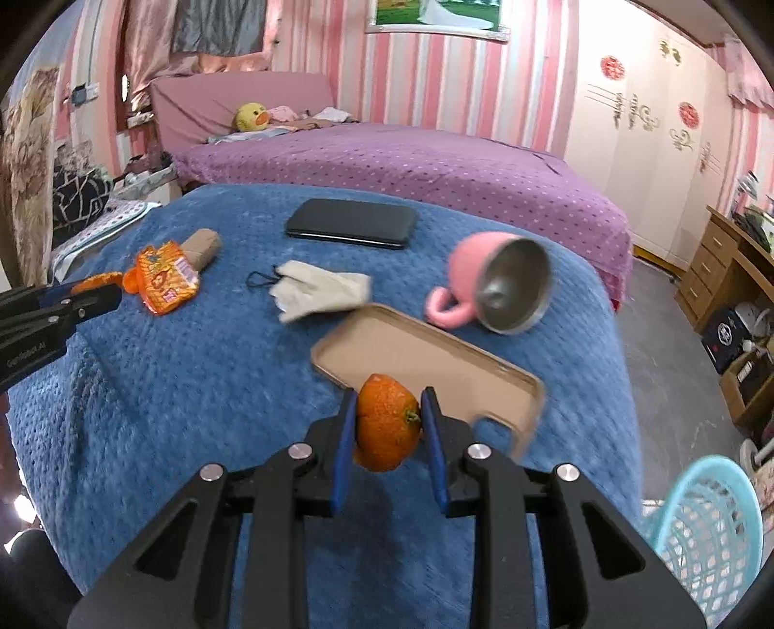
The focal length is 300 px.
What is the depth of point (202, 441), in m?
0.142
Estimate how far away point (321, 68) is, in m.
2.208
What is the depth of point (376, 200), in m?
0.395
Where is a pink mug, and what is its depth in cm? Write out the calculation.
Location: (498, 271)
Edges: (485, 326), (493, 231)
Size in pixels = sqrt((493 - 485)^2 + (326 - 231)^2) = 95 px
Real size: about 7.2 cm
Distance from the camera = focal length * real size / size in pixels = 300 * 7.2 / 95 = 22.7 cm
